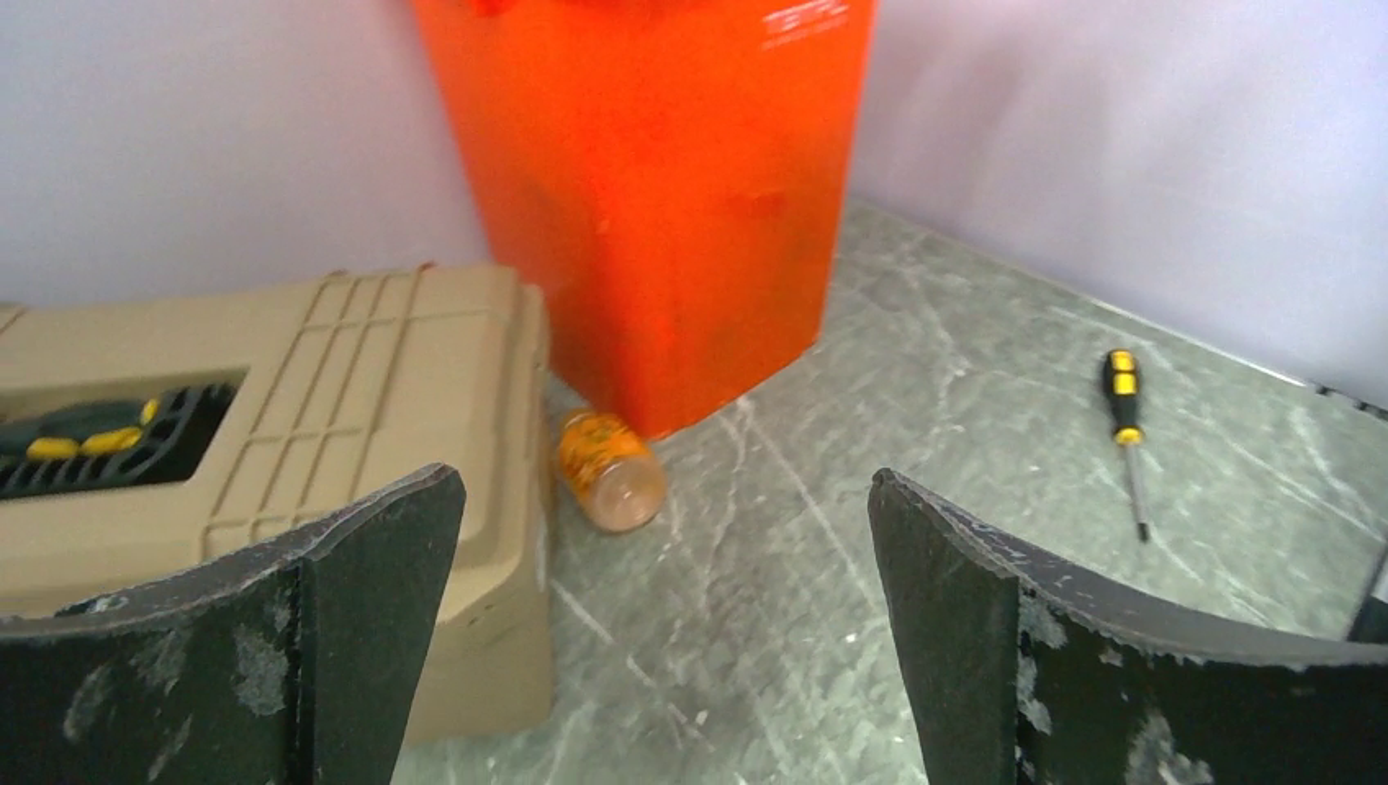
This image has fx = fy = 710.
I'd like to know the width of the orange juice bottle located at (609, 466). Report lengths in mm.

62 mm

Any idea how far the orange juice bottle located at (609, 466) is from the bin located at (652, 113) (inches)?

9.1 in

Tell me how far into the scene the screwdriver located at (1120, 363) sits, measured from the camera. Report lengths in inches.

24.2 in

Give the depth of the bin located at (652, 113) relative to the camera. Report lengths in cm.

41.0 cm

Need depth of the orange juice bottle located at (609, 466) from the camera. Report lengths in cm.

49.3 cm

